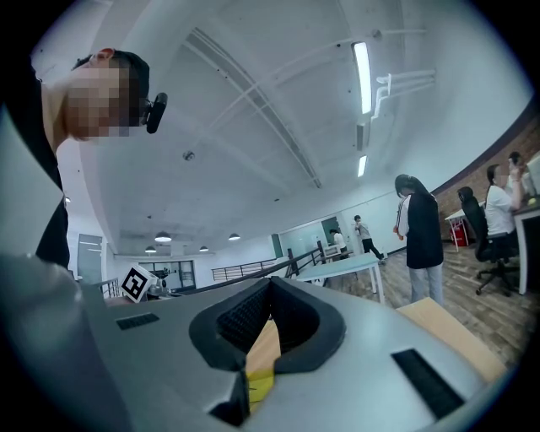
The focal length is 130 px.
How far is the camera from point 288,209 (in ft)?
17.437

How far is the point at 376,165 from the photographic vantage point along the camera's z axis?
3517 mm

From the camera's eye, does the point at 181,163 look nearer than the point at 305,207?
Yes

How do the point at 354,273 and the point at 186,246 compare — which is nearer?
the point at 354,273

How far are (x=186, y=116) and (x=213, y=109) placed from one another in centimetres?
45.3

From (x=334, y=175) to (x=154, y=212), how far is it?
668.7 centimetres

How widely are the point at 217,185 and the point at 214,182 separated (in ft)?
0.493

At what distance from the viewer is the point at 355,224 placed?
4.022 m

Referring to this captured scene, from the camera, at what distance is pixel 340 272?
1461mm

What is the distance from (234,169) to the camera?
10.032ft

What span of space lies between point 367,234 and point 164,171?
582.2 centimetres

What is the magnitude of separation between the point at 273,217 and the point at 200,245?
3.782 metres

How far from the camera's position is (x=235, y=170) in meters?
3.118

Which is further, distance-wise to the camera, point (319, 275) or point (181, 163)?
point (181, 163)

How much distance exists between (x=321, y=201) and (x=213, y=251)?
17.732 feet

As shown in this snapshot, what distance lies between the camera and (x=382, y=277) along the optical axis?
206.9cm

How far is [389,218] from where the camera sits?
3398 mm

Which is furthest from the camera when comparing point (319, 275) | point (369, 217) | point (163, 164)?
point (369, 217)

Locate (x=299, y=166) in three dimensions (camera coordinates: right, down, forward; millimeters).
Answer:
(815, -1479, 3658)

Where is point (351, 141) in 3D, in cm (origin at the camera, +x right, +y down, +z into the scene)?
(209.3, -196.4, 276.7)

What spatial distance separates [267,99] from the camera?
1.580 m

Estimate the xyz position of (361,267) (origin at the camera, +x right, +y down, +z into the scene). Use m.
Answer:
(1.122, 0.646, 1.345)

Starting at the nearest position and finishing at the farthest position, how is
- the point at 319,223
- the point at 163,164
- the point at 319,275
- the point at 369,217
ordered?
the point at 319,275 < the point at 163,164 < the point at 369,217 < the point at 319,223
